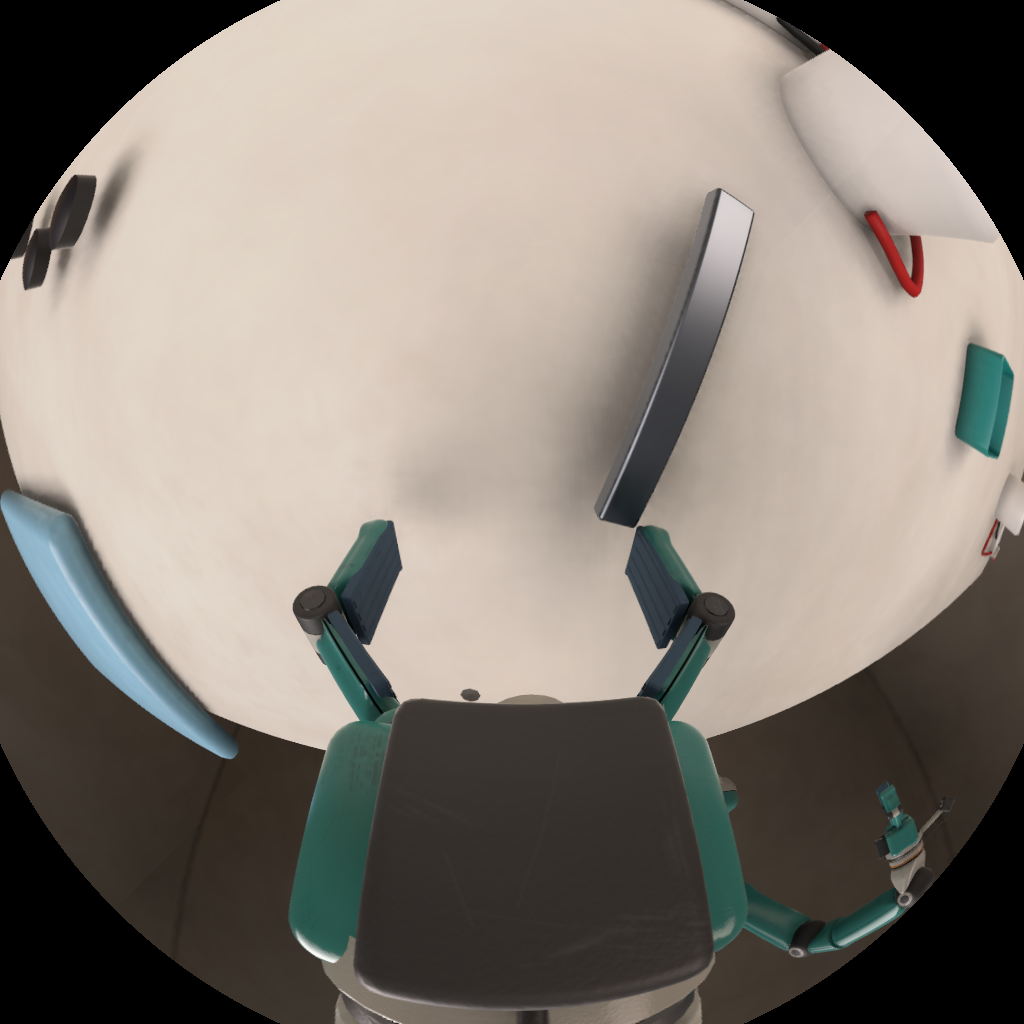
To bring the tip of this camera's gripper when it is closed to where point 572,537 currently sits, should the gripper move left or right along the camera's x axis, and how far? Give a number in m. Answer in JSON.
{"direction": "right", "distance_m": 0.029}

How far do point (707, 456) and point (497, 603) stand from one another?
0.451ft

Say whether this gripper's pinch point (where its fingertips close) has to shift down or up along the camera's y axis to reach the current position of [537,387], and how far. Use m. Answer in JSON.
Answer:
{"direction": "up", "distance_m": 0.064}

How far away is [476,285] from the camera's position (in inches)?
4.26

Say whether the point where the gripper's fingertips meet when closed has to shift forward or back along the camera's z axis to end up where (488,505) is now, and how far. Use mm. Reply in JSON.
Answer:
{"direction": "forward", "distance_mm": 21}

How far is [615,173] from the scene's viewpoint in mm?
81

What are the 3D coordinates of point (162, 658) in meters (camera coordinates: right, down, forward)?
(-0.546, 0.229, 0.288)

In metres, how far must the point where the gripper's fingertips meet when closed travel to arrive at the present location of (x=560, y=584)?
0.059

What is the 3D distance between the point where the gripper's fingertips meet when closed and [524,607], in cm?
6.9

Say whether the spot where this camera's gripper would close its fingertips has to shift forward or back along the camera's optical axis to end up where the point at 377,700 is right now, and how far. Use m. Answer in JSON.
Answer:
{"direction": "back", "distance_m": 0.067}

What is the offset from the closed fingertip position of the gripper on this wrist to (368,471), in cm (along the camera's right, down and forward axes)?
(-6.8, -3.3, 1.1)

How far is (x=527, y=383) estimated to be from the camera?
0.129 metres

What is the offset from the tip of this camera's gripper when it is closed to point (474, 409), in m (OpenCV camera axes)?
(-0.017, -0.056, -0.002)

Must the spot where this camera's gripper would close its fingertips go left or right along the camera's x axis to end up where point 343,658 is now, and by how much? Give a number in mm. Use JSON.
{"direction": "left", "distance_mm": 44}

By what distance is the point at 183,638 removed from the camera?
0.792ft

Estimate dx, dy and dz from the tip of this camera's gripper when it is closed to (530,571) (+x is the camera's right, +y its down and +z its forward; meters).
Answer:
(0.008, 0.017, 0.041)

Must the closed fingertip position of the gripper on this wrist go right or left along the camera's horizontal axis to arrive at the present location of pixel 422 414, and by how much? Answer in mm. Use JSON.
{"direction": "left", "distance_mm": 39}

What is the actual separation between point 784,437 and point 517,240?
6.32 inches

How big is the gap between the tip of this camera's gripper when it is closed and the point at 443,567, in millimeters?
57

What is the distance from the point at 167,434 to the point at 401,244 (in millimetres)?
183
